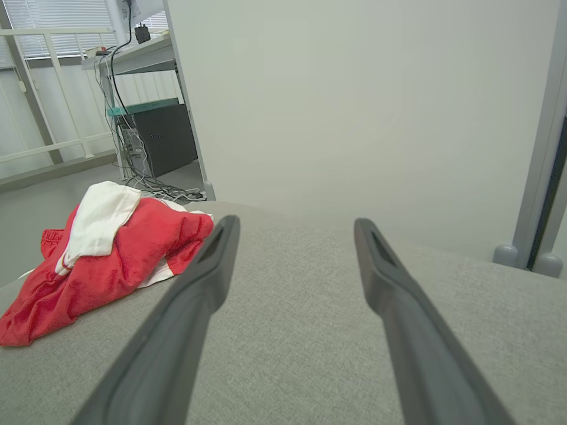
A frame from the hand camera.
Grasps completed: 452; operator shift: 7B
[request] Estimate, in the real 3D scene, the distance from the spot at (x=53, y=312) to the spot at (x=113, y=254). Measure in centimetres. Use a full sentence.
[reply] Measured in 3D, the distance from the spot at (x=53, y=312) to the spot at (x=113, y=254) is 7.8 cm.
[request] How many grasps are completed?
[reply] 452 grasps
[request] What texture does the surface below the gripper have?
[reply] It has a fine, speckled grey texture.
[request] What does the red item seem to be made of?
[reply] It seems to be made of soft fabric.
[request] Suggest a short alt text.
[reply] Gripper facing a crumpled cloth and a pale panel
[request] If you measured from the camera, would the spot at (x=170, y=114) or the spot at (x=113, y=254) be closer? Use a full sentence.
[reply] Comparing how far the spot at (x=170, y=114) and the spot at (x=113, y=254) are from the camera, the nearer is the spot at (x=113, y=254).
